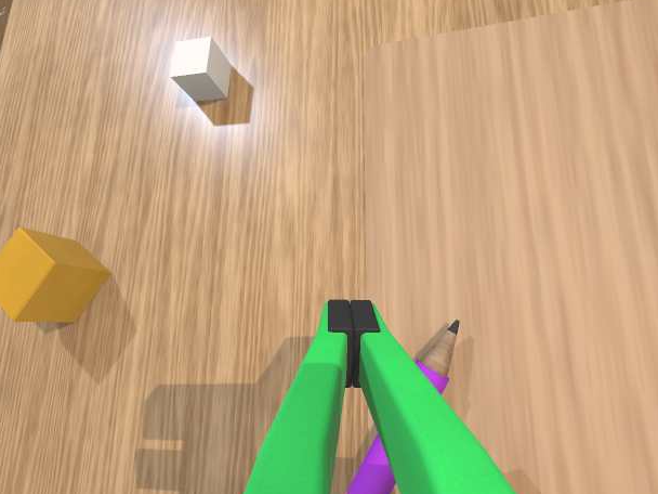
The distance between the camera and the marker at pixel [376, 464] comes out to 6.9 inches.
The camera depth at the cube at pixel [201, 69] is 9.6 inches.
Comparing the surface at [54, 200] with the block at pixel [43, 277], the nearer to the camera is the block at pixel [43, 277].
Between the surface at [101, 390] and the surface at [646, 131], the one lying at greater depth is the surface at [101, 390].
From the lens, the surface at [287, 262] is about 9.0 inches away.
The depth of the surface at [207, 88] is 10.2 inches.
